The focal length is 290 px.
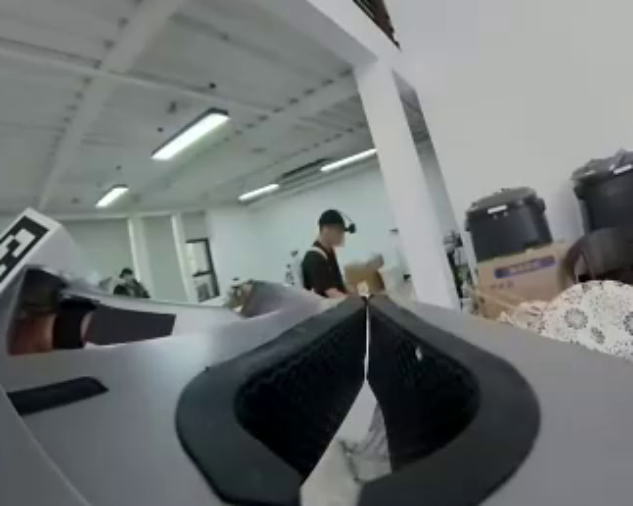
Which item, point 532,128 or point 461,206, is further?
point 461,206

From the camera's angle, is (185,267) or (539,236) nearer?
(539,236)

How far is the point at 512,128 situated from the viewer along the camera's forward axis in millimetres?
2133

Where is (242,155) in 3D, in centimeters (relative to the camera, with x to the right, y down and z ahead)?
(-115.5, -140.4, 428.8)

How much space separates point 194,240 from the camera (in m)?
6.122

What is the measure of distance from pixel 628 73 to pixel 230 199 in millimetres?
6636

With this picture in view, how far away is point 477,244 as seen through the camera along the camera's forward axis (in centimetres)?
196.1

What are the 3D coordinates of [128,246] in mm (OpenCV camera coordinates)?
(-3496, 42, 5315)

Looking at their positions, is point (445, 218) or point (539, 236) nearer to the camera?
point (539, 236)

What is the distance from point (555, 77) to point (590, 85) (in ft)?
1.091

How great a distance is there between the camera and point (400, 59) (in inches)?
94.57

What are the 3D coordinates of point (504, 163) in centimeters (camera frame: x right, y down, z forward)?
(169.9, -72.3, 226.3)

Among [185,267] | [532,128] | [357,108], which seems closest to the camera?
[532,128]

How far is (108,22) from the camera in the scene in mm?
1228

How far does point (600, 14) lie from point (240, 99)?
11.750 ft

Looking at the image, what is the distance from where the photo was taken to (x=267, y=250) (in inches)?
258.05

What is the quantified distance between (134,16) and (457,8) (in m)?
2.871

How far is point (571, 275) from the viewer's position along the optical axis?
1415 mm

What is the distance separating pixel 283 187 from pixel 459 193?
380.1 cm

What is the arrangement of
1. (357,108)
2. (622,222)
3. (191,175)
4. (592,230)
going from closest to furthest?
(622,222), (592,230), (357,108), (191,175)

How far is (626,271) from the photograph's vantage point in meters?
1.258

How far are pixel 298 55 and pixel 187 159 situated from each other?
8.294ft

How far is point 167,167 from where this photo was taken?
4.021 meters
